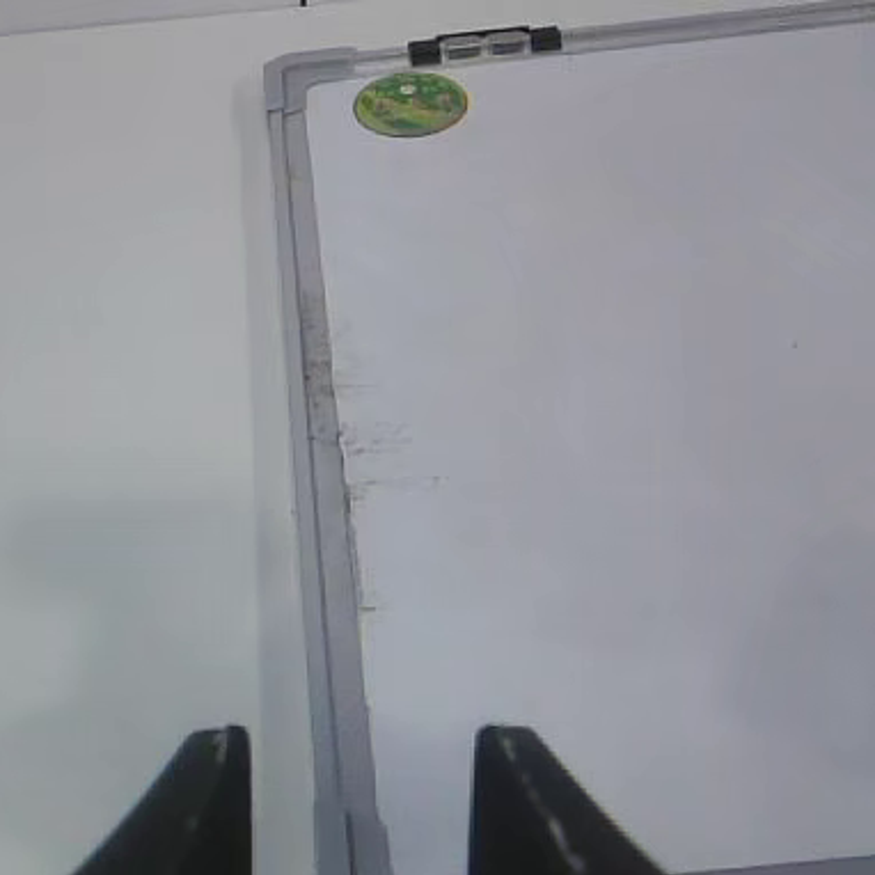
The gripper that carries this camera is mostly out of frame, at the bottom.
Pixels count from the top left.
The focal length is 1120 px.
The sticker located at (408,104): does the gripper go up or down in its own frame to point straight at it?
Up

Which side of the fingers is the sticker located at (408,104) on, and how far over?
2.5 cm to the right

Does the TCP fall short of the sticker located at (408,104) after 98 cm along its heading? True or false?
False

